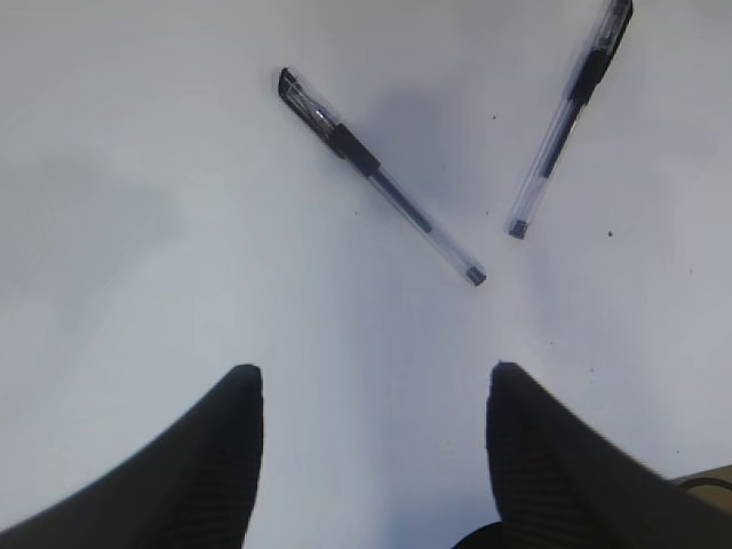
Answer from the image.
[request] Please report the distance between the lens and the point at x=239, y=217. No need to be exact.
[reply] About 0.29 m.
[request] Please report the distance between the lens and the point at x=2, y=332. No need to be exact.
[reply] About 0.27 m.
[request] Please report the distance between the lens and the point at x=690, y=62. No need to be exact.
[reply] About 0.33 m.
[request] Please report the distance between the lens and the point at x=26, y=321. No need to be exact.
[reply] About 0.27 m.
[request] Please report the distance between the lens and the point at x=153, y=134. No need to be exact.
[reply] About 0.28 m.
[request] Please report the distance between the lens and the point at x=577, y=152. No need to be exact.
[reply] About 0.32 m.
